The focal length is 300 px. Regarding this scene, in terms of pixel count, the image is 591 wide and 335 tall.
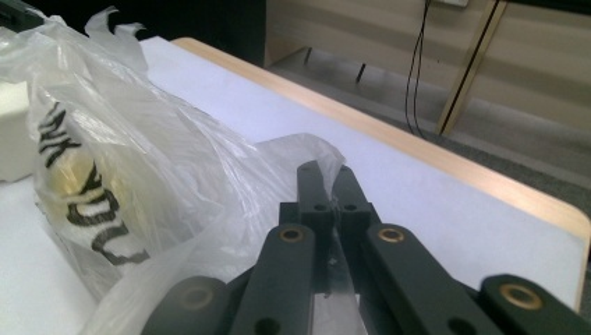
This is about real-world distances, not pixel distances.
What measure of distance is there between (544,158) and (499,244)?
148.1 cm

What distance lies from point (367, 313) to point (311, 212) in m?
0.03

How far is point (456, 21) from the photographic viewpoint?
1199mm

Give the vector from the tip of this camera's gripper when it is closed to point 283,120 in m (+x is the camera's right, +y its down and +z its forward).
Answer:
(-0.025, -0.073, 0.321)

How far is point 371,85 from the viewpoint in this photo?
1841 millimetres

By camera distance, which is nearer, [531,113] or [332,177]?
[332,177]

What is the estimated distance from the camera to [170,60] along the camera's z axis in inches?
22.60

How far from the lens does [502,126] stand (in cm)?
151.9

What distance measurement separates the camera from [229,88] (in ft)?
1.63

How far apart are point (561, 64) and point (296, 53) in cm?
150.1

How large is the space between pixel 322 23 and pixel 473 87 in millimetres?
789

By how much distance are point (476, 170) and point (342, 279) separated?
0.38m

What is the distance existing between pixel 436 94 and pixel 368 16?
606 millimetres

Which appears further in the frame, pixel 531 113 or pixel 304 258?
pixel 531 113

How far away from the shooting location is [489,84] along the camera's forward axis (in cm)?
126.3

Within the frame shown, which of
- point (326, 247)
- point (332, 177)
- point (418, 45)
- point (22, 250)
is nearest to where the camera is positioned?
point (326, 247)

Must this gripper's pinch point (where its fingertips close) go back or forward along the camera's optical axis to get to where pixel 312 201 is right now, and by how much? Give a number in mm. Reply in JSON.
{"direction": "back", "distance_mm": 26}

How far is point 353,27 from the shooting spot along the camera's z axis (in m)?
1.47

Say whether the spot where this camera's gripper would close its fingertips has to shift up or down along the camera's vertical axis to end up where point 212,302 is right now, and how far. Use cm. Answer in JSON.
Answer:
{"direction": "down", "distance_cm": 1.7}

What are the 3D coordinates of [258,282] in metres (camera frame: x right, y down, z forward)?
(-0.007, 0.021, 0.056)

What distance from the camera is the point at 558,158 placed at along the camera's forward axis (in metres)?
1.39

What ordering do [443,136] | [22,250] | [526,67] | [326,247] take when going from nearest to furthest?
1. [326,247]
2. [22,250]
3. [526,67]
4. [443,136]

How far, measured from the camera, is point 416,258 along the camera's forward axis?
62mm

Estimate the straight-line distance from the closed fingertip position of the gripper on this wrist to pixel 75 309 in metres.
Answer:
0.25

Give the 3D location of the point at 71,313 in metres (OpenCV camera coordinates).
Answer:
(-0.176, 0.115, 0.237)

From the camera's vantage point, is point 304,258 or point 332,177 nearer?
point 304,258

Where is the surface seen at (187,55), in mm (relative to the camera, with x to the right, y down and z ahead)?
(-211, -219, 591)
